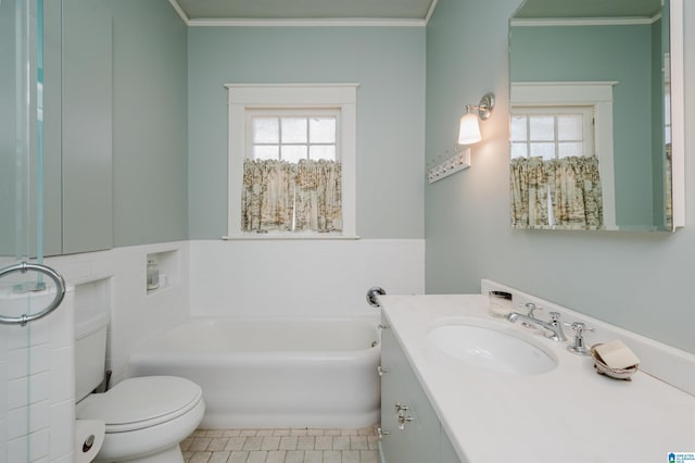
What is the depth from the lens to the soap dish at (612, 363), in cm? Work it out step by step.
Opposite edges: (592, 361), (640, 361)
Physical size parallel to the image plane ≈ 10.8 cm
Size in pixels = 640 − 592 = 48 px
Focal length ≈ 290 px
Depth = focal length × physical size ÷ size in pixels = 290 × 10.8 ÷ 48 = 65.2 cm
